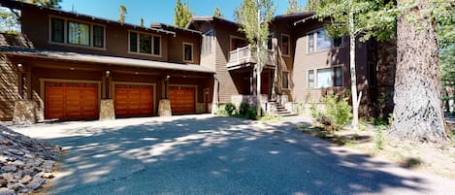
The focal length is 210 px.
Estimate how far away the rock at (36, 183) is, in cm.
330.9
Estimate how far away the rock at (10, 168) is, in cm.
339.5
